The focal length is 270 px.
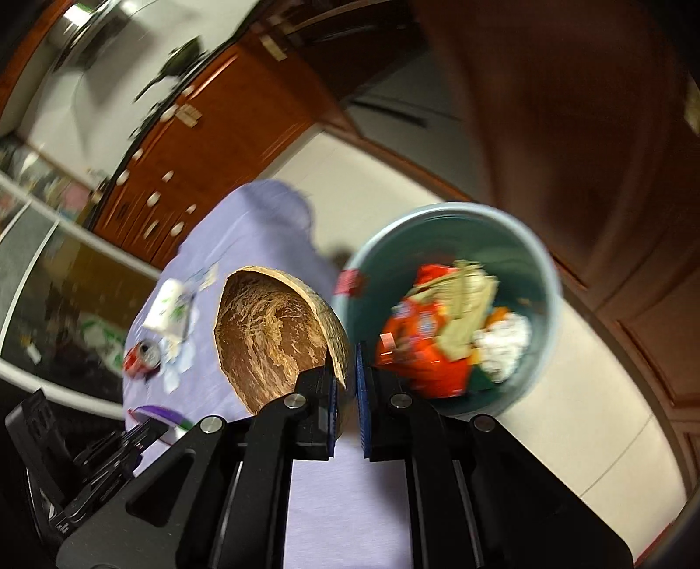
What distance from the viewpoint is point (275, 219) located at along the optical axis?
425 mm

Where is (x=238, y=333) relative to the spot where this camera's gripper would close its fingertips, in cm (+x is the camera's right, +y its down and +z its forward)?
(-6.5, -0.7, 1.9)

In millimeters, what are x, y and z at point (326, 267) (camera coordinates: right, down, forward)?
(-30, -23, 405)

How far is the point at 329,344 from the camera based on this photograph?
0.100m

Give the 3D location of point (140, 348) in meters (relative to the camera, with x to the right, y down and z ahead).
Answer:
(-0.362, 0.115, 0.362)

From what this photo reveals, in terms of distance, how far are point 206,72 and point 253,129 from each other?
0.417 meters

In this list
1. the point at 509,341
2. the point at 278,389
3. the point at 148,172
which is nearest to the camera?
the point at 278,389

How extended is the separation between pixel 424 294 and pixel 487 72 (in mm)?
319

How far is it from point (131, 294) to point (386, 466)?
1779mm

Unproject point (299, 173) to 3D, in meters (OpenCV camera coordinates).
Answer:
(-0.241, -0.571, 1.303)

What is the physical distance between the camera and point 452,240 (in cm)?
32.4

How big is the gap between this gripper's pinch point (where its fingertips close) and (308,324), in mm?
32

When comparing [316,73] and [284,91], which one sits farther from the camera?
[284,91]

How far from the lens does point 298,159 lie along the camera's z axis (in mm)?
1371

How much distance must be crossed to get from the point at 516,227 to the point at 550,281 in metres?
0.065

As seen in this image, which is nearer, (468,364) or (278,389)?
(278,389)

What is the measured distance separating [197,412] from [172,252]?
1.394 m

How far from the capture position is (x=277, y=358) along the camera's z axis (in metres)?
0.157

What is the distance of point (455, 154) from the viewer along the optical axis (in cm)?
50.4

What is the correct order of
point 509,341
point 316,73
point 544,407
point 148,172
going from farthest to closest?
point 148,172 > point 316,73 > point 544,407 > point 509,341

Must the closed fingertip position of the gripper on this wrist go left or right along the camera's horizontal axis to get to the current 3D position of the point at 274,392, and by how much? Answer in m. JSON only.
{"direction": "left", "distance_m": 0.045}

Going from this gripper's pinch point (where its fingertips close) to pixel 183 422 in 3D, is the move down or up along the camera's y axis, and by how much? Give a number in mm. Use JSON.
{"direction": "down", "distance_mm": 83}

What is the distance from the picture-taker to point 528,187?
14.36 inches

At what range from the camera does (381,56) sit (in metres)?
0.372

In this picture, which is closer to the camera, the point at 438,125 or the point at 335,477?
the point at 335,477

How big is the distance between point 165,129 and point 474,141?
129.4 cm

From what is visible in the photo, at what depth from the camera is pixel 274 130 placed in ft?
4.012
